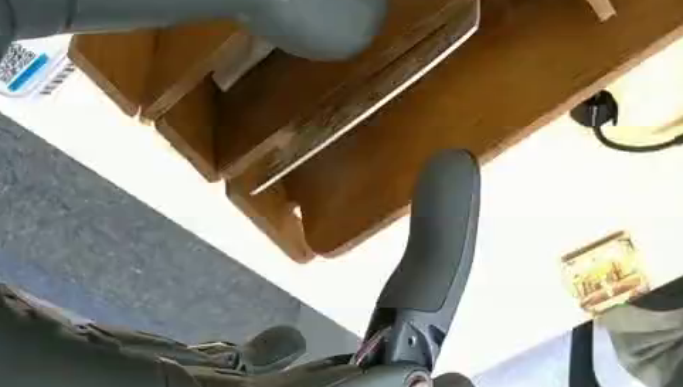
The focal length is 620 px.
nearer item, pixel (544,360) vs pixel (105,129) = pixel (105,129)
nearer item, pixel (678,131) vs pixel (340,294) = pixel (678,131)
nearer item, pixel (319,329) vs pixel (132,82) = pixel (132,82)
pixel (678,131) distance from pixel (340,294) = 0.236 metres
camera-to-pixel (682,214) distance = 0.421 metres
